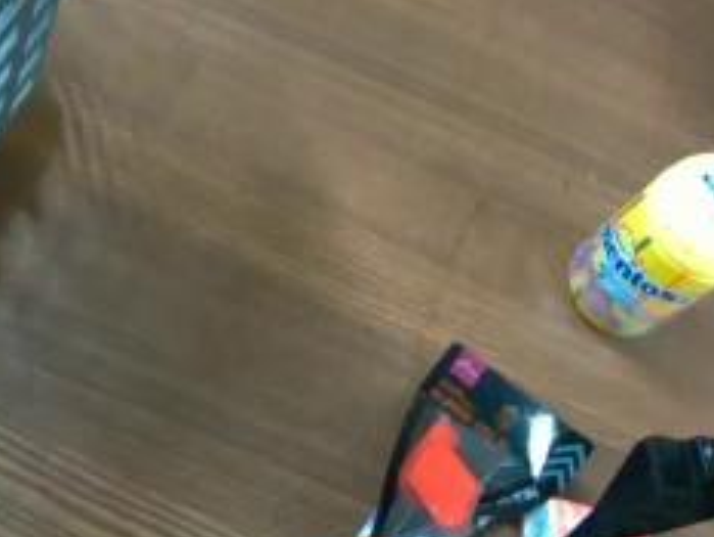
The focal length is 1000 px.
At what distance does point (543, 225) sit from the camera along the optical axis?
0.549 metres

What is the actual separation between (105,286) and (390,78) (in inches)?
8.25

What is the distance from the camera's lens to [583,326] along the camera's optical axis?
1.725 feet

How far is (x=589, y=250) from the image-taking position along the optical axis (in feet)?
1.686

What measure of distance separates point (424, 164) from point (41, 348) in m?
0.228

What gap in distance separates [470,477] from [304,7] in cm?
28.4

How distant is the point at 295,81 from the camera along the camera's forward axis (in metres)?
0.538

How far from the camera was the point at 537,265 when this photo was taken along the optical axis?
534mm

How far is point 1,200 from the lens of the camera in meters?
0.448

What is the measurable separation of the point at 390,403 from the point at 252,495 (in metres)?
0.082

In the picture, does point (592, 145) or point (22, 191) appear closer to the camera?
point (22, 191)

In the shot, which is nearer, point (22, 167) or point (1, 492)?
point (1, 492)

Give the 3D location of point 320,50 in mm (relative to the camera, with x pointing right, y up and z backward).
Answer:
(-21, 120, -554)

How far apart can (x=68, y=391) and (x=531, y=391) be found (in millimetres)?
223

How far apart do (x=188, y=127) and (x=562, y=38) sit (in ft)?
0.818

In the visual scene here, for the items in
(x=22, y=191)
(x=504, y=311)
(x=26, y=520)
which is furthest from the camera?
(x=504, y=311)

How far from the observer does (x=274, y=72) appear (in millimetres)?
537

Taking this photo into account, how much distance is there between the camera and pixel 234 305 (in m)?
0.464

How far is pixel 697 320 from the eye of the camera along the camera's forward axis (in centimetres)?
55.2

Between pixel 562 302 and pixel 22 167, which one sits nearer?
pixel 22 167

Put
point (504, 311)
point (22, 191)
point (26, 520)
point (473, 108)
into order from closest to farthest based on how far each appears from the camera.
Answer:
point (26, 520), point (22, 191), point (504, 311), point (473, 108)

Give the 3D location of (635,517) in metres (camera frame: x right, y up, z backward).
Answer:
(0.106, -0.095, -0.391)

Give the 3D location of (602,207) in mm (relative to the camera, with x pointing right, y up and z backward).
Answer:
(134, 34, -568)
